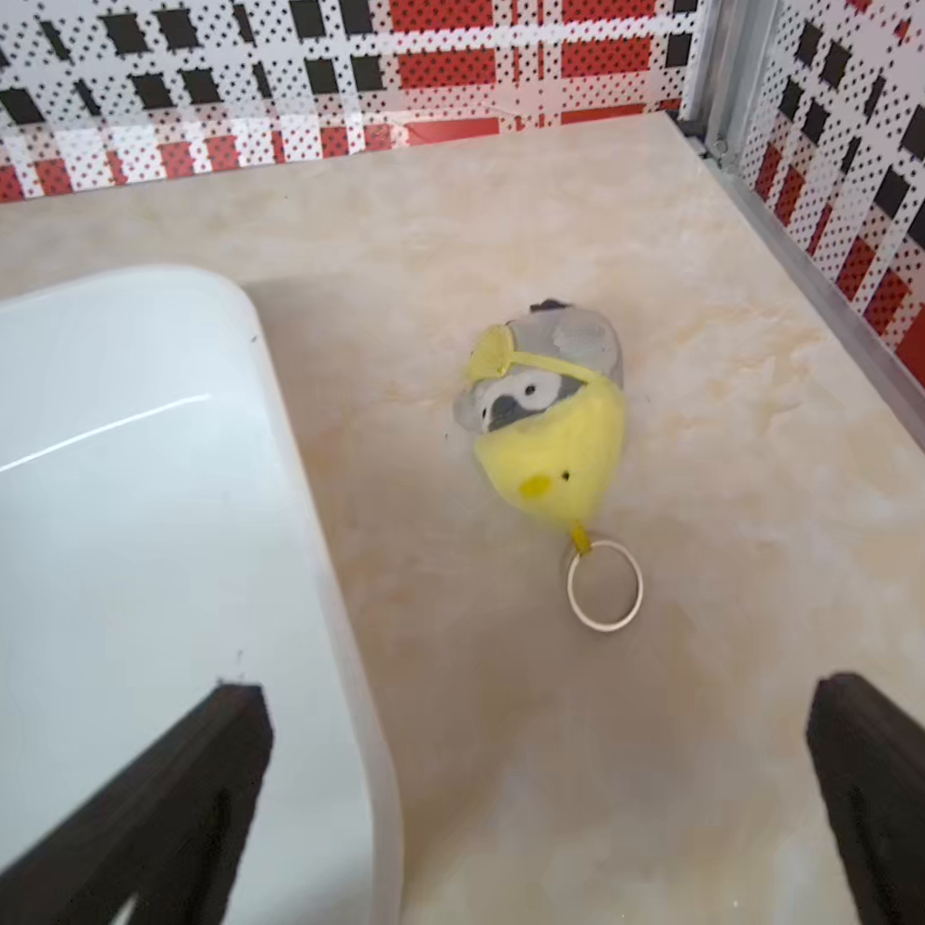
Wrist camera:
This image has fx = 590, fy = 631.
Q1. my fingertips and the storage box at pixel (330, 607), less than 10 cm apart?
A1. Yes

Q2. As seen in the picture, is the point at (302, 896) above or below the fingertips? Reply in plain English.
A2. In the picture, the point at (302, 896) is below the fingertips.

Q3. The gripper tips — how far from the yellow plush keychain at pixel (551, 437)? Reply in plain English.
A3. Something like 11.4 cm.

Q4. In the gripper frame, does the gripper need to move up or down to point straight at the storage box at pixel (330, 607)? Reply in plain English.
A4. Shift down.

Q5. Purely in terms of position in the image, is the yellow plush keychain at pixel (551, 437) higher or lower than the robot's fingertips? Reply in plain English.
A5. The yellow plush keychain at pixel (551, 437) is higher in the image.

